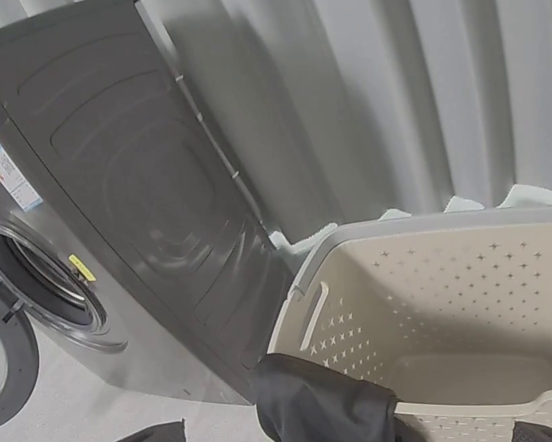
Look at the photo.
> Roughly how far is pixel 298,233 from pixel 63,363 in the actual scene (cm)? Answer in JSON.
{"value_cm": 114.0}
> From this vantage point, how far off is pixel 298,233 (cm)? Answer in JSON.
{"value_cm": 111.0}
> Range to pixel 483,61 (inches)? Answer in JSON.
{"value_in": 25.7}
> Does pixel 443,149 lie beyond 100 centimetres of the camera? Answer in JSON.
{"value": false}
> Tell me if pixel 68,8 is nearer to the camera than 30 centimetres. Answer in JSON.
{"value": false}
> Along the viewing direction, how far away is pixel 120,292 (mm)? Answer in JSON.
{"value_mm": 559}
